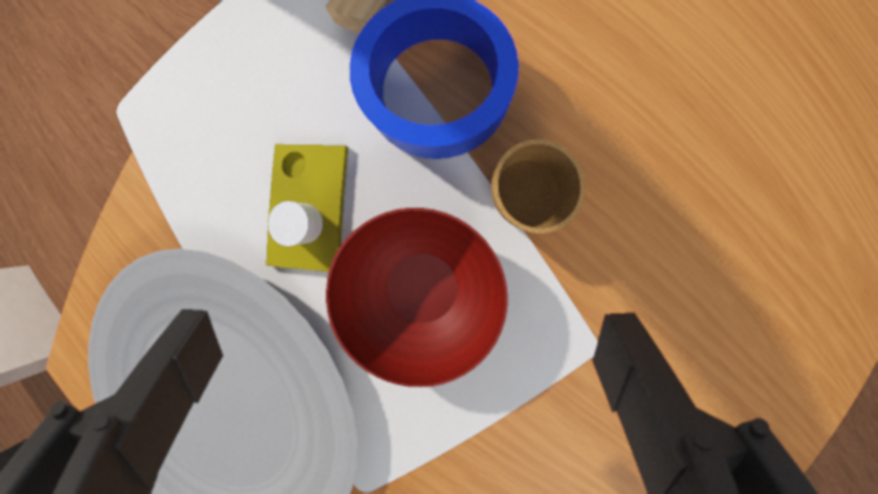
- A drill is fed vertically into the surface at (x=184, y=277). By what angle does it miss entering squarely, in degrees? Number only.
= 19
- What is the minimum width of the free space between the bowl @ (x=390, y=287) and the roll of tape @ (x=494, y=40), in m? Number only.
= 0.035
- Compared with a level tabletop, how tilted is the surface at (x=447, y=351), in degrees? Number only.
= 54
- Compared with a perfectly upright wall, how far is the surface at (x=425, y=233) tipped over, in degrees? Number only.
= 45
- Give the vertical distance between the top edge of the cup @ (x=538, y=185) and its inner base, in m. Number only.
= 0.045
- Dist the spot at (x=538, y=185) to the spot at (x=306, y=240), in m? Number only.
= 0.156
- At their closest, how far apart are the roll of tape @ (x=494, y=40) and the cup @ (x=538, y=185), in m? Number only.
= 0.017
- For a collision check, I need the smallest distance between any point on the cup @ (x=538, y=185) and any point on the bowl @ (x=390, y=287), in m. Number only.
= 0.016
